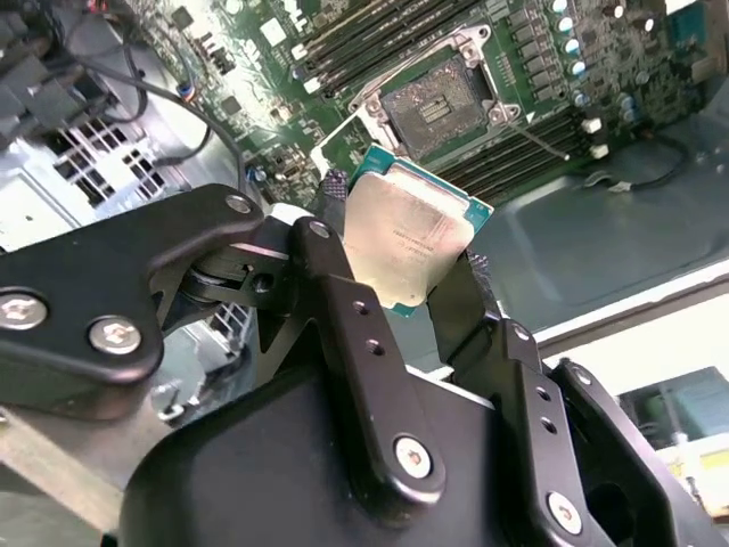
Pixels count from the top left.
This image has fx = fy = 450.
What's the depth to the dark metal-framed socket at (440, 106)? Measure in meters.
0.308 meters
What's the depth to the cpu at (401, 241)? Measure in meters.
0.146 meters
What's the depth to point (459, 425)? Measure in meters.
0.083 meters
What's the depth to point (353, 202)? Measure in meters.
0.140 meters
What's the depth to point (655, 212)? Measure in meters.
0.263 meters
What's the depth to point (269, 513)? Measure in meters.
0.053 meters
